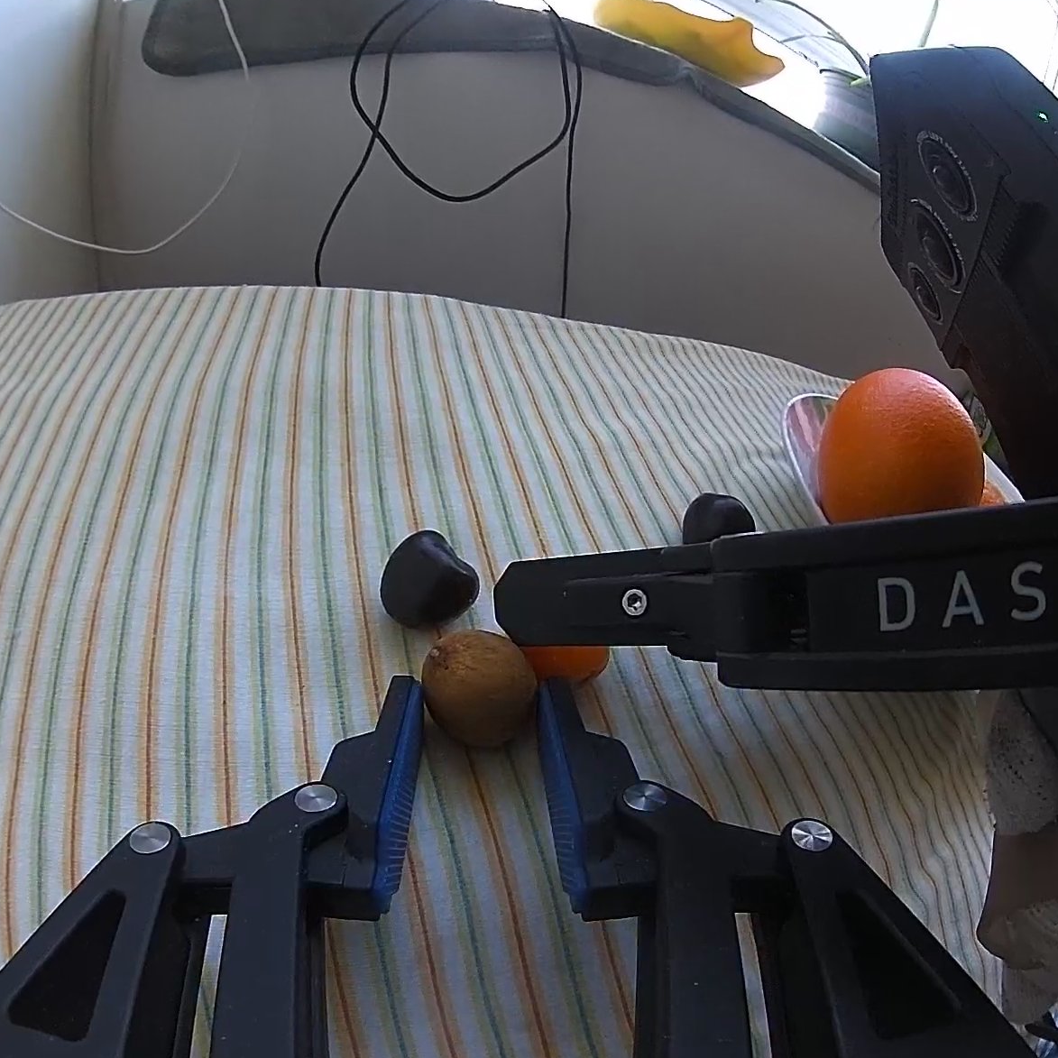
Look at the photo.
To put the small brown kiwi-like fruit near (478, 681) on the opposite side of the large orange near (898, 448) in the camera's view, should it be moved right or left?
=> right
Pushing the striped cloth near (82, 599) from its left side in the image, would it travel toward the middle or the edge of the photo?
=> the middle
